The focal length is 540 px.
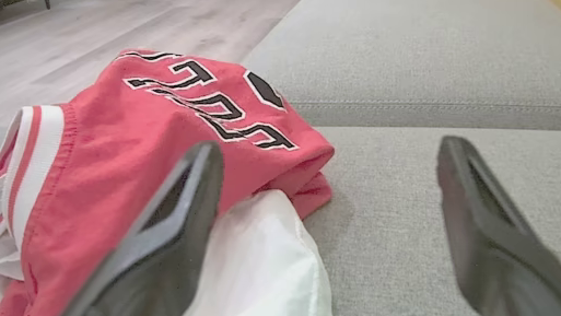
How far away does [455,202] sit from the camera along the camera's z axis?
0.09m

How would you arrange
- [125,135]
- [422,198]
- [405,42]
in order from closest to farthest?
[125,135], [422,198], [405,42]

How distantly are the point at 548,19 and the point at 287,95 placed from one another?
0.48 meters

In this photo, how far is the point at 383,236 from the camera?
1.040ft

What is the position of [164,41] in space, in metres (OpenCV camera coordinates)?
(-0.477, -0.486, 2.234)

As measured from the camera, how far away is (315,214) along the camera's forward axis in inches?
13.43

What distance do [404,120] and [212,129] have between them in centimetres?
39.4

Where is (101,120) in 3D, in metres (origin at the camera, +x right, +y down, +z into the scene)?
(-0.085, -0.018, 0.264)

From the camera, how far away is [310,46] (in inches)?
30.25

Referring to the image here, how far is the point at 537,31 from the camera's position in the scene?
0.77 metres

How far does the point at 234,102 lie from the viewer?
0.34 metres

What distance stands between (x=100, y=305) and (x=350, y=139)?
15.39 inches

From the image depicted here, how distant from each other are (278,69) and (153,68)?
0.39 meters

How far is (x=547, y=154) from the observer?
40.3cm

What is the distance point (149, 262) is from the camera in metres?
0.08

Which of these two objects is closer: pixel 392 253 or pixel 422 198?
pixel 392 253

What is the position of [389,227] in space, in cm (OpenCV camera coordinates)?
(6.6, 4.2, 32.2)

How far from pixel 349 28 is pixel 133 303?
0.77 m

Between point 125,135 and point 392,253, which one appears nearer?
point 125,135

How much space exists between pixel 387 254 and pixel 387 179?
0.08 m

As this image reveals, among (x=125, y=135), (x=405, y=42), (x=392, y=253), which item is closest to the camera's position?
(x=125, y=135)

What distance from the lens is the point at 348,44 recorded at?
753mm
